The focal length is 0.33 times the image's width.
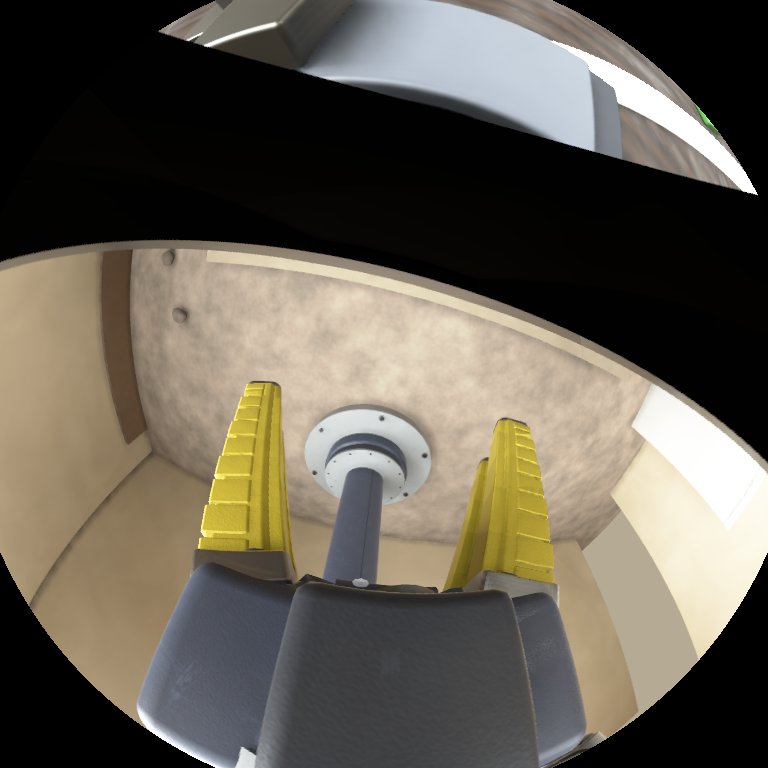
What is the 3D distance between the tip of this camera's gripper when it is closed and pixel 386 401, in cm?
80.4

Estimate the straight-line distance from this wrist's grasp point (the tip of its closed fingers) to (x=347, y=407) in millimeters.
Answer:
815

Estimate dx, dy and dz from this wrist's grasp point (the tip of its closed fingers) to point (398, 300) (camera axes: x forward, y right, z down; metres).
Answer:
(0.656, 0.046, -0.303)

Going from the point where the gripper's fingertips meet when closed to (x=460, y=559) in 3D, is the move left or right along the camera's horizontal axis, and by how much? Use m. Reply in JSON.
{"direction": "right", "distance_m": 0.029}

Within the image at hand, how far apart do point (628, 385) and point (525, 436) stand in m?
1.396

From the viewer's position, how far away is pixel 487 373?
2.903 feet

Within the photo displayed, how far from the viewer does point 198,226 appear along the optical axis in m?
0.034

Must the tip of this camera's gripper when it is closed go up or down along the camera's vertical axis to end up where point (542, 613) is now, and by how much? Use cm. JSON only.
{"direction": "down", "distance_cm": 2.5}

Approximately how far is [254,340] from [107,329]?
0.906 m

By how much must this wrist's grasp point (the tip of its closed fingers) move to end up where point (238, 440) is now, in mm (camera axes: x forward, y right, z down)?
(-63, -56, -7)

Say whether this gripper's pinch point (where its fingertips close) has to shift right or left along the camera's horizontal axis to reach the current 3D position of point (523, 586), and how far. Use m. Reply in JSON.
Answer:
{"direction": "right", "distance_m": 0.034}

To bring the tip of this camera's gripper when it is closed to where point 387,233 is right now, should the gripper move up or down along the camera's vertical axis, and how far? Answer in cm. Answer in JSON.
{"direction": "up", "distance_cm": 6.9}

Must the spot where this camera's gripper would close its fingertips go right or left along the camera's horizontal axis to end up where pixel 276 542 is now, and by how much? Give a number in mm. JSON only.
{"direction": "left", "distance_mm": 29}

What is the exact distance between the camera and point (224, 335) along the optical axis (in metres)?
0.867

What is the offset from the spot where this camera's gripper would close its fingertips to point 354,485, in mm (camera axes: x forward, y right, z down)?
(673, -103, 321)

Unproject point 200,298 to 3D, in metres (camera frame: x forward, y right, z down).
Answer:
(0.806, -0.754, -0.351)

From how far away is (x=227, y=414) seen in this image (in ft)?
3.329

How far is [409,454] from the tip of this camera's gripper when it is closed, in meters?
0.885

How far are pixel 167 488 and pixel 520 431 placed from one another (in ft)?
5.846

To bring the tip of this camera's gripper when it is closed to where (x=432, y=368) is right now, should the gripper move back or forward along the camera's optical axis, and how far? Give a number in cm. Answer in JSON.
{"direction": "forward", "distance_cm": 74.4}
